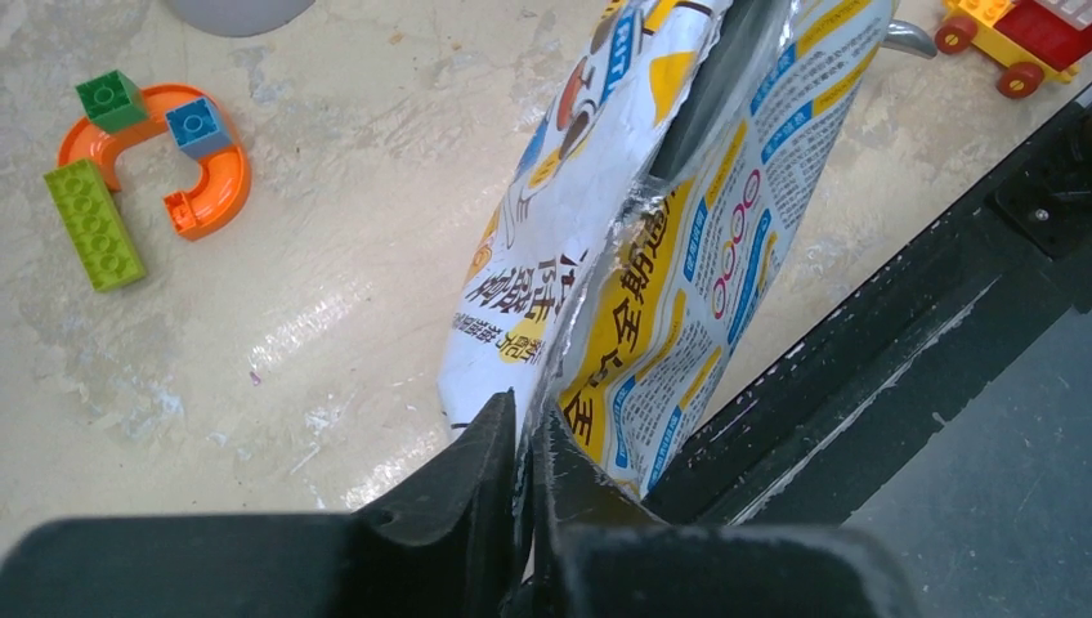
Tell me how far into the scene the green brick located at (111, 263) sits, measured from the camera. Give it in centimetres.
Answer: 39.2 centimetres
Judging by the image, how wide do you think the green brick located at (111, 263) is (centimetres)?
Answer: 3.8 centimetres
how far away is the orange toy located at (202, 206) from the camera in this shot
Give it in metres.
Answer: 0.408 metres
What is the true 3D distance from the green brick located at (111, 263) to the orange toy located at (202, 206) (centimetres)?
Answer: 7.3 centimetres
